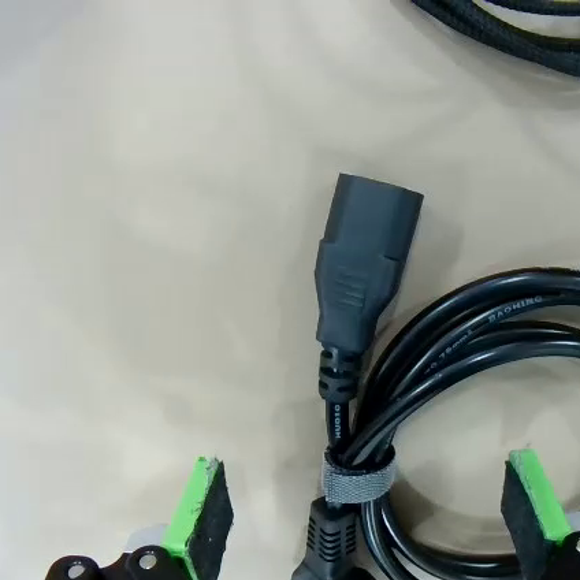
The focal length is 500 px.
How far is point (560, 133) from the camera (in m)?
0.130
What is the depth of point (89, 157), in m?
0.125
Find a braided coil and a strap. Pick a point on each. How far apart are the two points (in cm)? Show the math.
Braided coil: at (545, 41), depth ≈ 11.6 cm
Strap: at (357, 482), depth ≈ 13.9 cm
Gap across the image ≈ 13.5 cm
Depth gap = 13.9 − 11.6 = 2.3 cm
Total distance = √(gap across the image² + depth gap²) = √(13.5² + 2.3²) = 13.7 cm
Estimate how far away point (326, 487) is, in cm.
14.3
